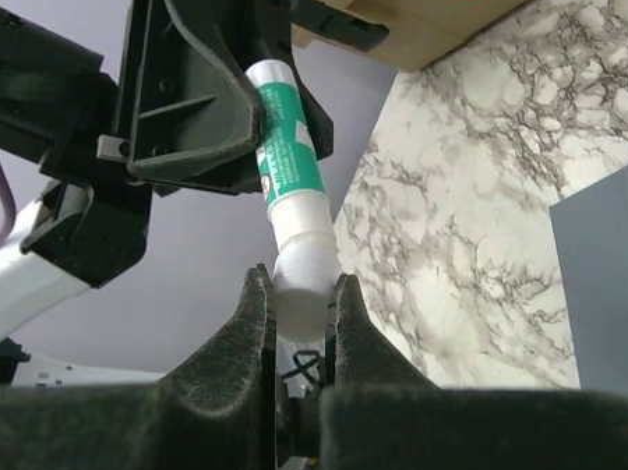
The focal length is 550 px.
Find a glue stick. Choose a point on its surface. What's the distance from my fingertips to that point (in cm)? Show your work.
Where the fingertips would meet: at (316, 286), depth ≈ 14.9 cm
Glue stick: at (307, 267), depth ≈ 14.4 cm
Ahead = object depth − fingertip depth = 14.4 − 14.9 = -0.5 cm
Right of the fingertips ≈ -0.2 cm
Down from the fingertips ≈ -0.6 cm
Total distance = √(ahead² + right² + down²) = √((-0.5)² + (-0.2)² + (-0.6)²) = 0.8 cm
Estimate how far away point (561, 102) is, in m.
0.45
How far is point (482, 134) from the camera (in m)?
0.54
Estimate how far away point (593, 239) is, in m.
0.39
